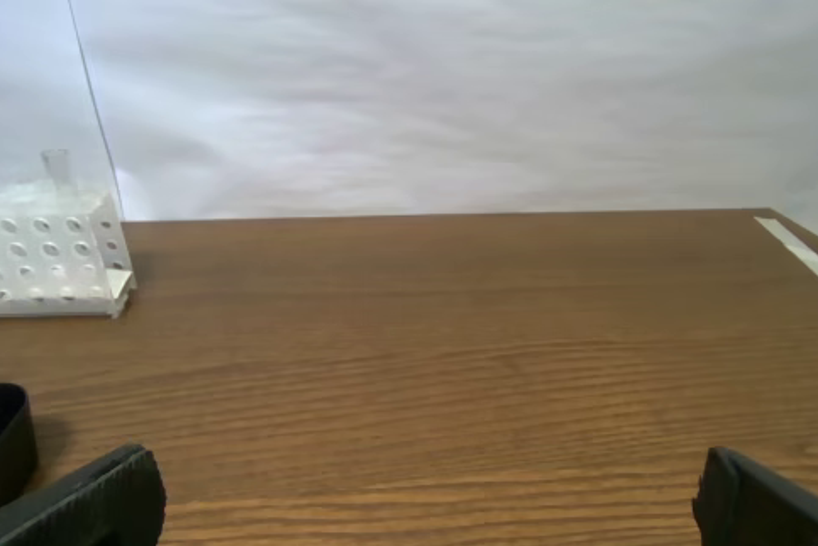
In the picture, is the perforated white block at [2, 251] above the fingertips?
yes
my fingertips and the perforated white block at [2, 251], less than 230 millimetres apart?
no
